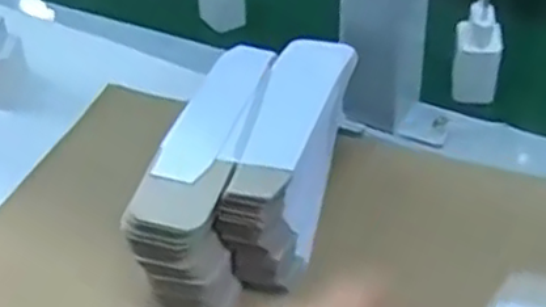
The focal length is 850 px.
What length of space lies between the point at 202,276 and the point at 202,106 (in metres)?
0.09

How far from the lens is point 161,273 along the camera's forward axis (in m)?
0.44

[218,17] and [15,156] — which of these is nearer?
[15,156]

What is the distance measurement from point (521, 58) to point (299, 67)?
0.56 m

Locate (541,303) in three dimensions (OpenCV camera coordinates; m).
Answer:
(0.108, 0.061, 0.354)

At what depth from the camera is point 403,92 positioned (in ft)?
1.86

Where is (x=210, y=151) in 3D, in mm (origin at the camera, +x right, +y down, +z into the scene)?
(-33, -1, 447)

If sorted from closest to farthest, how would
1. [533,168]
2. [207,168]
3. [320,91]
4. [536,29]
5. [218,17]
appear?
[207,168] < [320,91] < [533,168] < [218,17] < [536,29]

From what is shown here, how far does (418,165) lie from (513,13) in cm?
44.4

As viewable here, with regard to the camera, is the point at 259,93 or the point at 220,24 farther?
the point at 220,24

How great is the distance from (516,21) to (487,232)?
1.426 feet

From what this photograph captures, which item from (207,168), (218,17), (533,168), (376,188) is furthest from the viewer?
(218,17)

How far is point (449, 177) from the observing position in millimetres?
612

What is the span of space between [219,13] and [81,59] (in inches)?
5.04

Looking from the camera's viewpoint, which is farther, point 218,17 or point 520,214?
point 218,17

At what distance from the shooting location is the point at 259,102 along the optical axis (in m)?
0.48

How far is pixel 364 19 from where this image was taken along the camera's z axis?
54.2 centimetres

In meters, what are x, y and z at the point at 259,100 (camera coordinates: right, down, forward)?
(-0.007, -0.030, 0.479)

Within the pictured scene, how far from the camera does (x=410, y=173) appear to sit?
60.7 centimetres

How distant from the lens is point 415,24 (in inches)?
21.69

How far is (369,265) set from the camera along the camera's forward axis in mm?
615

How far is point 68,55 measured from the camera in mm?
630

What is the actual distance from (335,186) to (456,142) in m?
0.09
